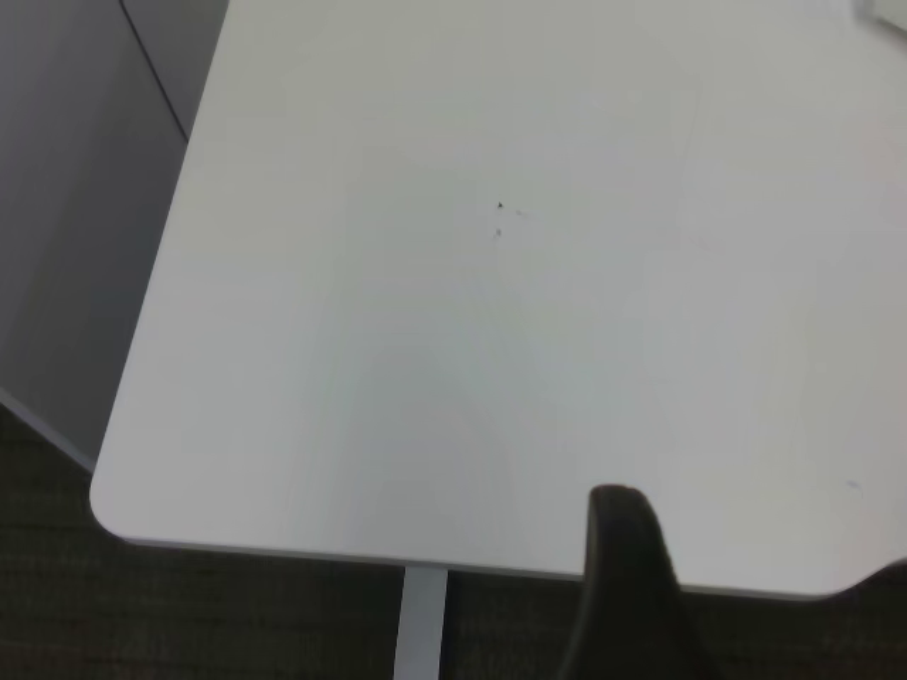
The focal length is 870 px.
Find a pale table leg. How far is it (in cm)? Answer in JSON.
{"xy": [417, 624], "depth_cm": 115.8}
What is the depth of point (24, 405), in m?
0.883
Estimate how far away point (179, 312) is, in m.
0.539
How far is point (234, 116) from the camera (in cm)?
60.7
